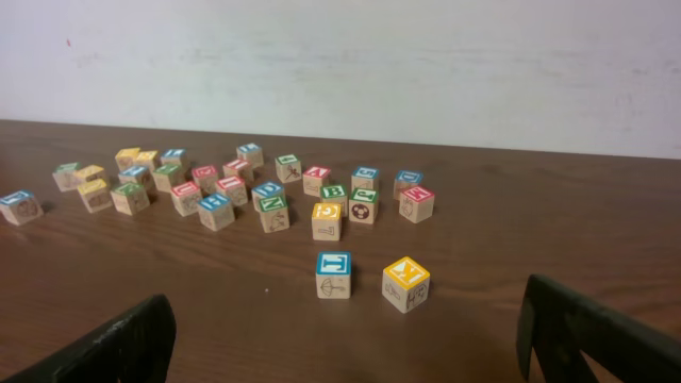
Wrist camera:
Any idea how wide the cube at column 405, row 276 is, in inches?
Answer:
Around 1.7 in.
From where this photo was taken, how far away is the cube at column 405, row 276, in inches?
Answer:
Around 11.7 in.
